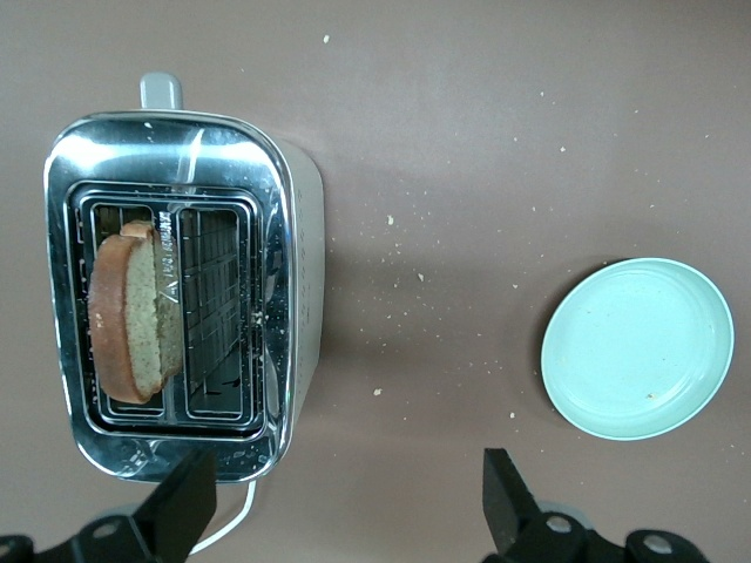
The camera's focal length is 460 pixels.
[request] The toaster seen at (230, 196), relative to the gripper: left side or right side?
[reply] Left
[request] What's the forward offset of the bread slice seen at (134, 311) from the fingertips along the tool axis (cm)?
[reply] 9.1 cm
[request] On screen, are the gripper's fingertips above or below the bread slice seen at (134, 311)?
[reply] Below
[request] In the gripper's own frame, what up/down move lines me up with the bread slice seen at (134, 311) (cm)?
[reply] Up by 4.1 cm
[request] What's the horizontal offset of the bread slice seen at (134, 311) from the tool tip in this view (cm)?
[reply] Left by 12.6 cm
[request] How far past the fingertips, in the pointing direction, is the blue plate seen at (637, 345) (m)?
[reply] 0.318 m
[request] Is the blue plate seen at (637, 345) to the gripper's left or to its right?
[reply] Right
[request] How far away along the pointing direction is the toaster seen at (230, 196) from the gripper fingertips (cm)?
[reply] 11.6 cm
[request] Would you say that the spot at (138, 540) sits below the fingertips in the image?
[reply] Yes
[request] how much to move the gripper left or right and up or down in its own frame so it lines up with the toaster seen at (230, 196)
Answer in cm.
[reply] Left by 7.9 cm, up by 10.6 cm
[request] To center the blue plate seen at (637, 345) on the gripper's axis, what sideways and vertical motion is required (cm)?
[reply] Right by 28.6 cm, down by 2.9 cm
